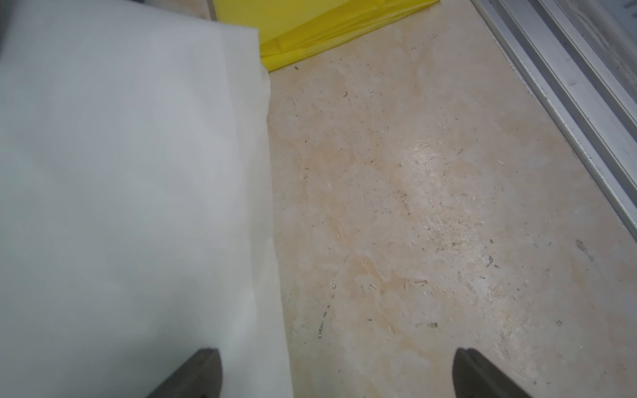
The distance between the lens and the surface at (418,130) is 208 mm.
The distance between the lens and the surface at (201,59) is 108 mm.
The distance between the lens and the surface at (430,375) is 159 mm.
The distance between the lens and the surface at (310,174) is 205 mm.
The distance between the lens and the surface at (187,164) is 99 mm.
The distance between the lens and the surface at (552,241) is 175 mm.
